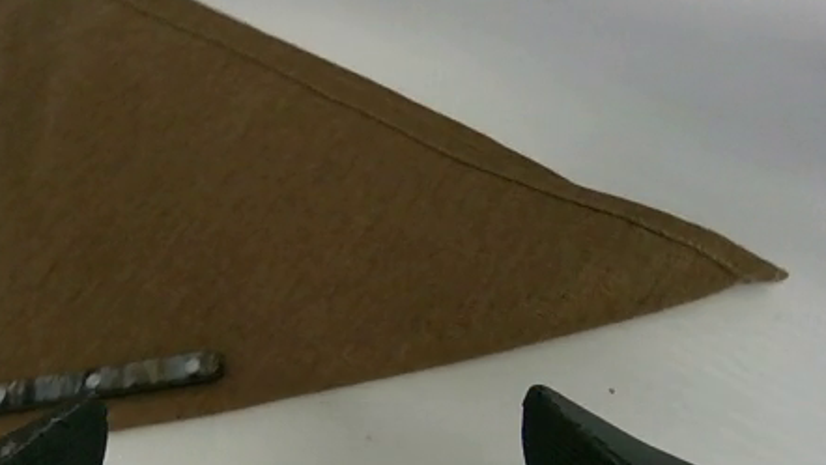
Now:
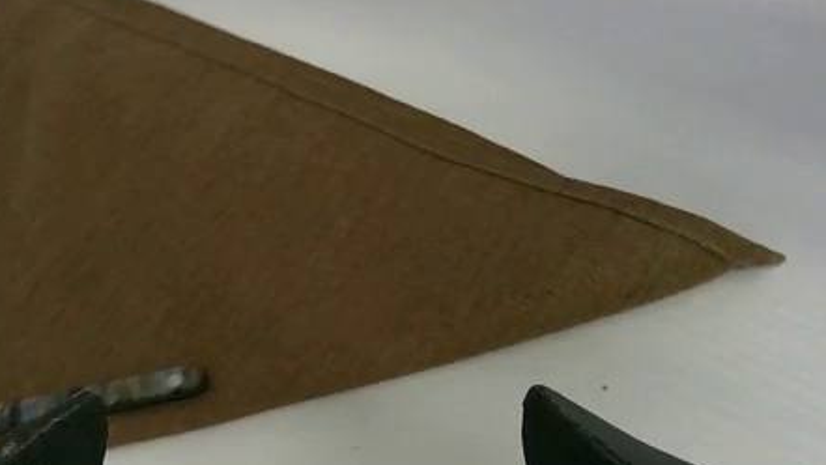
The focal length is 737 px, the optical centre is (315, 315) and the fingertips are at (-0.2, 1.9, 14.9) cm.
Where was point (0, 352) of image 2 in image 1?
[15, 329]
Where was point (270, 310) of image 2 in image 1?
[288, 301]
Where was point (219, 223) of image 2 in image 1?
[239, 213]
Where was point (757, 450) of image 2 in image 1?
[759, 456]
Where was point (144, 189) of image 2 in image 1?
[164, 176]
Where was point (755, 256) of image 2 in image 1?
[761, 271]
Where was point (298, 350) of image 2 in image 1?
[315, 341]
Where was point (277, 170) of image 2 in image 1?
[297, 165]
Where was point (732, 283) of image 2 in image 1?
[739, 296]
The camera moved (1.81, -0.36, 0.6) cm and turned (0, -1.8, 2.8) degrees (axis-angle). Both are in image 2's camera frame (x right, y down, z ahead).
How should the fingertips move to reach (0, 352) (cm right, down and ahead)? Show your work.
In image 1: (15, 329)
Lens distortion: small
Corrected for the turn = (15, 329) rotated by (0, 1.8, -2.8) degrees = (43, 343)
Parallax in x = 43 - 0 = 43 px
Pixels from centre = 43 - 315 = -272 px
Depth = (focal length * move right - pixels from centre * move ahead) / parallax = (737 * 1.81 - (-272) * 0.6) / 43 = (1333.97 - (-163.2)) / 43 = 1497.17 / 43 = 34.8 cm
Right of the camera = (x - centre x) * depth / focal length = (0 - 315) * 34.8 / 737 = -14.9 cm
Down from the camera = (y - centre y) * depth / focal length = (352 - 315) * 34.8 / 737 = 1.7 cm
Offset = (right, down, depth) - fingertips = (-14.9, 1.7, 34.8) - (-0.2, 1.9, 14.9) = (-14.7, -0.2, 19.9) cm
Between the fingers? no
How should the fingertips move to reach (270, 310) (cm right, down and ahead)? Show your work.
In image 1: (288, 301)
Lens distortion: small
Corrected for the turn = (288, 301) rotated by (0, 1.8, -2.8) degrees = (311, 302)
Parallax in x = 311 - 270 = 41 px
Pixels from centre = 311 - 315 = -4 px
Depth = (focal length * move right - pixels from centre * move ahead) / parallax = (737 * 1.81 - (-4) * 0.6) / 41 = (1333.97 - (-2.4)) / 41 = 1336.37 / 41 = 32.6 cm
Right of the camera = (x - centre x) * depth / focal length = (270 - 315) * 32.6 / 737 = -2.0 cm
Down from the camera = (y - centre y) * depth / focal length = (310 - 315) * 32.6 / 737 = -0.2 cm
Offset = (right, down, depth) - fingertips = (-2.0, -0.2, 32.6) - (-0.2, 1.9, 14.9) = (-1.8, -2.1, 17.7) cm
Between the fingers? no
